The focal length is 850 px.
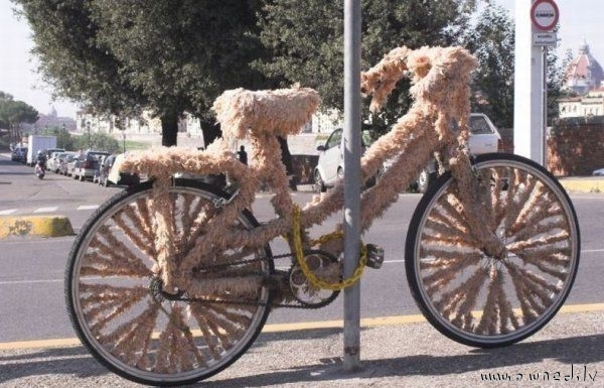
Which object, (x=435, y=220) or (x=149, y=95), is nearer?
(x=435, y=220)

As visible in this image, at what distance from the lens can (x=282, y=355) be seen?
15.1 ft

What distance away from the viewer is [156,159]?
3898 mm

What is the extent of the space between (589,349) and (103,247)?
2.52 metres

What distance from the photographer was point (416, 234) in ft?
14.2

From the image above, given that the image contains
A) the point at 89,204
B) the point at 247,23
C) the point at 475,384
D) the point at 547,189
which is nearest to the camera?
the point at 475,384

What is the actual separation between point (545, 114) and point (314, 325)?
441 inches

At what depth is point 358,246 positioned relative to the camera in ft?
13.6

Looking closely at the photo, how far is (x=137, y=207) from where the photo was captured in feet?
13.2

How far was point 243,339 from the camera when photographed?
13.6 feet

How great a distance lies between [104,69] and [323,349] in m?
25.9

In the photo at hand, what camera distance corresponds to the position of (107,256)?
4.01 metres

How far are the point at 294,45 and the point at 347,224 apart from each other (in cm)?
1953

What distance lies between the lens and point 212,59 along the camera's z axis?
24719 millimetres

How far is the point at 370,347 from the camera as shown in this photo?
15.3 ft

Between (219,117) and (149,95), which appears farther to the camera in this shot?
(149,95)

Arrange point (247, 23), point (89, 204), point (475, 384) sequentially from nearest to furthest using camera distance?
point (475, 384) → point (89, 204) → point (247, 23)

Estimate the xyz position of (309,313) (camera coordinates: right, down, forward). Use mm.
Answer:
(54, 849, 6035)

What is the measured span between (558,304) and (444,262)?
0.66 meters

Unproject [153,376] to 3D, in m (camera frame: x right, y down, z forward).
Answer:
(-0.69, 0.85, 3.98)

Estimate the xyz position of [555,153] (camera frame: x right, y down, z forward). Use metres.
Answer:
(7.52, -1.20, 25.30)

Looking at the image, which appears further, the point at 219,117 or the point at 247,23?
the point at 247,23

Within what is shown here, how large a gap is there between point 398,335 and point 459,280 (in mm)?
470
